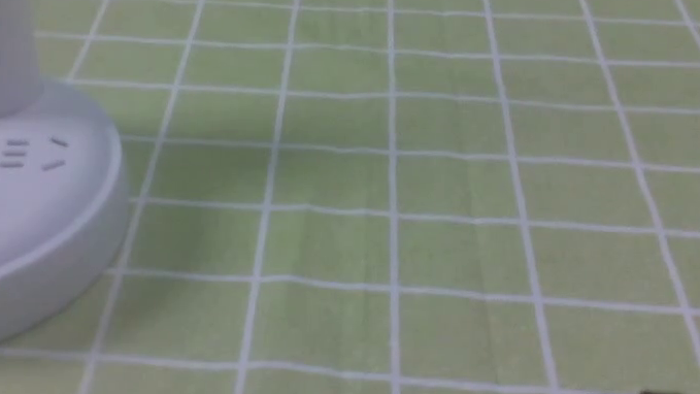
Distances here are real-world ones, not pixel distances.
Distance of the spot at pixel (x=592, y=223) relative to the spot at pixel (x=194, y=393)? Round it. -> 6 inches
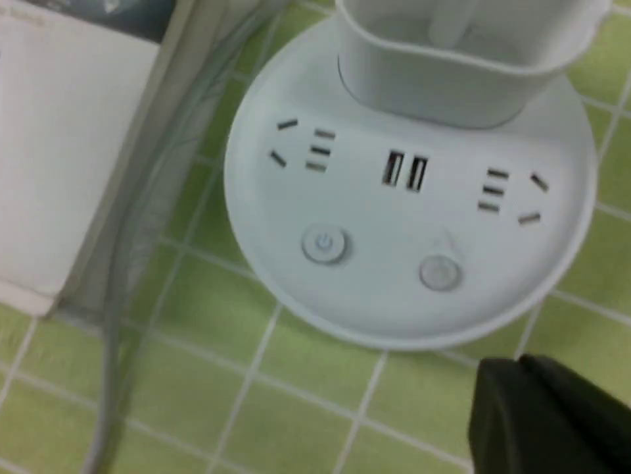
Distance of the spot at pixel (x=422, y=279) relative to the spot at pixel (x=49, y=350)? Round it. -> 6 inches
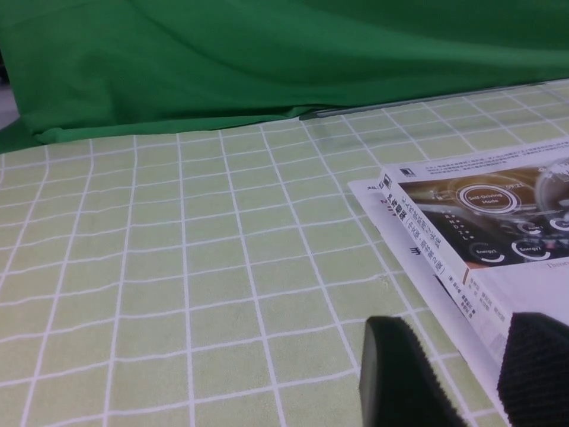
Distance of the spot at pixel (x=437, y=94) relative to the spot at pixel (x=81, y=79)? Round it. -> 16 inches
